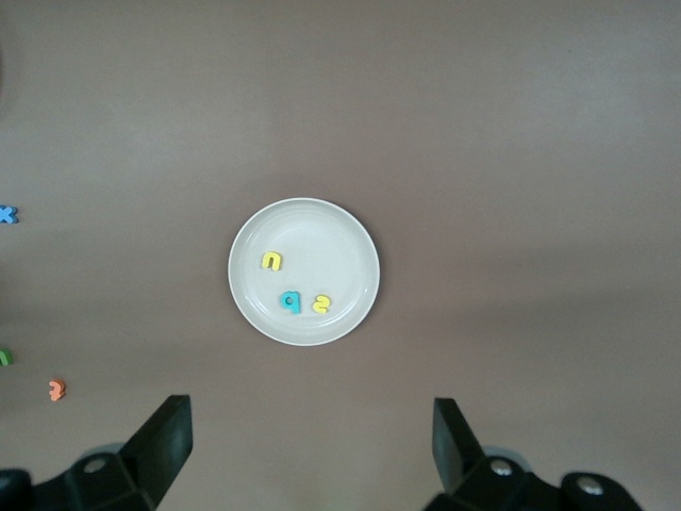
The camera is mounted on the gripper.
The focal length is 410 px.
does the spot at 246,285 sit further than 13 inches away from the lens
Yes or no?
yes
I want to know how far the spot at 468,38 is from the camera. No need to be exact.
Maybe 20 inches.
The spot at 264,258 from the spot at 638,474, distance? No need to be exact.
My estimate is 25 inches.
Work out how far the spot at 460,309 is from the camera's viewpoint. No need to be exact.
Its depth is about 22 inches.
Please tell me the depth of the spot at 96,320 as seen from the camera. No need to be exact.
Roughly 23 inches.
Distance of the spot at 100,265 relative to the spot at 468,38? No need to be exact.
About 22 inches apart.
